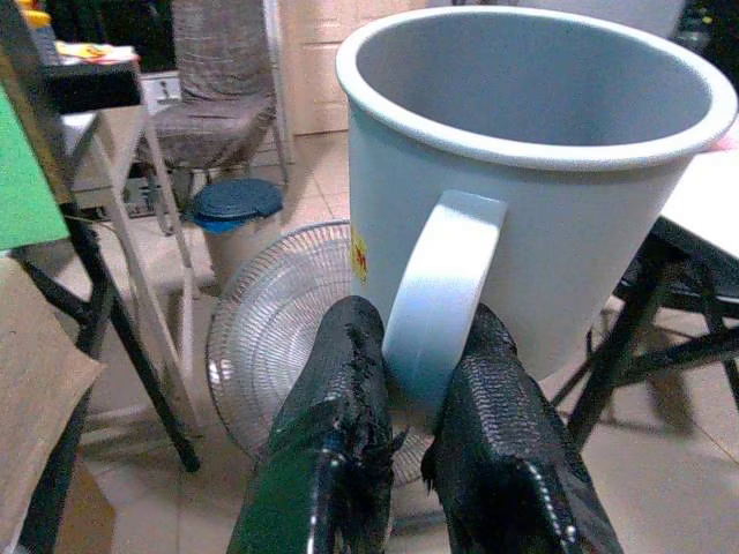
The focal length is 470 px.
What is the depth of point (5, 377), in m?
0.32
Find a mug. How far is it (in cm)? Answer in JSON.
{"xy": [476, 144], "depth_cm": 6.8}
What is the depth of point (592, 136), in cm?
11.4
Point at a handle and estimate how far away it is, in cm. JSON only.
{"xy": [430, 322], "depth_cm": 6.7}
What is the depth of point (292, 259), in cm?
70.0
